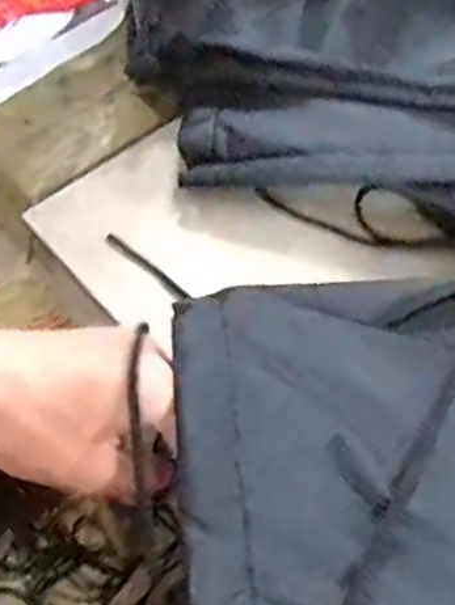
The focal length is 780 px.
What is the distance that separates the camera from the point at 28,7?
588 millimetres

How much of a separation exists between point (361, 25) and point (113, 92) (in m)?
0.192

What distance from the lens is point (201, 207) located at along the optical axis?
0.487 m

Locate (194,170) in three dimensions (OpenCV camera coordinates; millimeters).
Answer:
(-20, -82, 480)

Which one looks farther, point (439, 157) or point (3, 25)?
point (3, 25)

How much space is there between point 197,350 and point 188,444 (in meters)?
0.040

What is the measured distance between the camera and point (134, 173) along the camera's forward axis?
1.644 ft

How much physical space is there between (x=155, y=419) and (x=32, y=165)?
27.1 cm

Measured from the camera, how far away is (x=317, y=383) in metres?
0.344

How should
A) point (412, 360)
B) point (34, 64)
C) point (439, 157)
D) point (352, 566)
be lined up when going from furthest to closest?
1. point (34, 64)
2. point (439, 157)
3. point (412, 360)
4. point (352, 566)

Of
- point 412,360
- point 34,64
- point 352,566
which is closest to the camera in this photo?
point 352,566

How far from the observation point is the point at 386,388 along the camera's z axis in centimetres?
34.4

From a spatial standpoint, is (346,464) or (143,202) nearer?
(346,464)

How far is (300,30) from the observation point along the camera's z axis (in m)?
0.557

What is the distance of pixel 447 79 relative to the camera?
20.55 inches

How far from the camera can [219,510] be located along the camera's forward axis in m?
0.315

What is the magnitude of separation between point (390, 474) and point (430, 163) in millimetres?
216

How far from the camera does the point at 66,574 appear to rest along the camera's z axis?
104.5 centimetres

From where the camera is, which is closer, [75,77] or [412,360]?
[412,360]

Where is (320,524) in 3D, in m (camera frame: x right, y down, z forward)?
(0.035, 0.082, 0.310)

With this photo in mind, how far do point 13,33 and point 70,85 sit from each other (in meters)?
0.061

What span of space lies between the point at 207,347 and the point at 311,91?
0.731 feet

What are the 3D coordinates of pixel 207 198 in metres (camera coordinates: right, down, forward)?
(-0.012, -0.066, 0.487)
